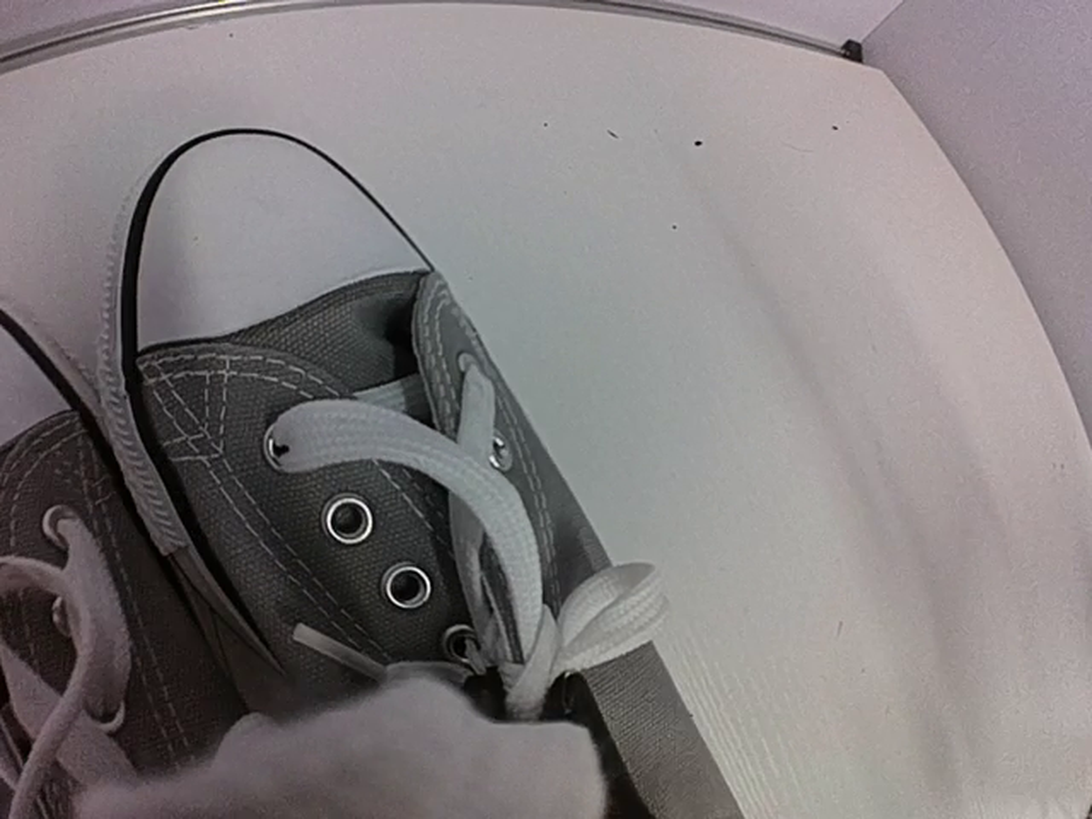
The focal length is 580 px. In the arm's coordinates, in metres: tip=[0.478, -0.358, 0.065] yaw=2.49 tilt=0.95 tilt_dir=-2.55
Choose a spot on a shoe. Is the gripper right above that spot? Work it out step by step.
Shoe: pixel (338, 470)
Where the gripper would land: (448, 677)
Offset right in the picture: about -0.036 m
Offset up in the picture: about 0.038 m
Picture right, in the arm's axes = (cos(yaw), sin(yaw)) = (cos(2.49), sin(2.49)) = (-0.795, 0.606)
Picture up, in the arm's axes = (-sin(yaw), cos(yaw)) = (-0.606, -0.795)
Move = offset right * picture right + offset up * picture up = -0.036 * (-0.795, 0.606) + 0.038 * (-0.606, -0.795) = (0.006, -0.052) m
Target = tip + move = (0.478, -0.358) + (0.006, -0.052) = (0.484, -0.410) m
Distance to move = sqrt(0.006^2 + (-0.052)^2) = 0.052 m
Lined up (within 0.02 m)? 0.052 >= 0.02, so no
